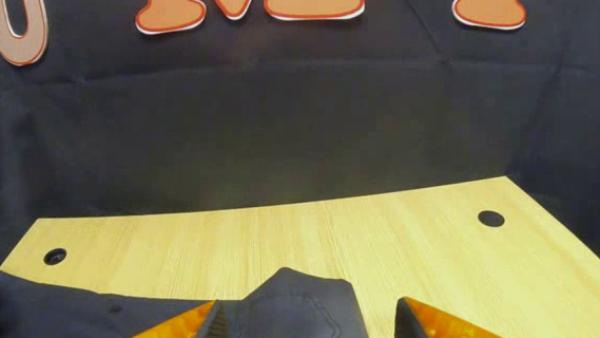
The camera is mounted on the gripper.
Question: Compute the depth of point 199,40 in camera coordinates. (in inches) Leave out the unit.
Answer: 19.1

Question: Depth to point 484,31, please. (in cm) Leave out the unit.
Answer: 49.0

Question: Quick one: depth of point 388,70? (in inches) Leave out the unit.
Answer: 20.9

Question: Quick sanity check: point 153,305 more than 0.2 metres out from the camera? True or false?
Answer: true

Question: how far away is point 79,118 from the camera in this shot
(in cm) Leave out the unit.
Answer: 55.3

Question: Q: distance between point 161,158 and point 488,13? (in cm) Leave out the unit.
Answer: 67.6

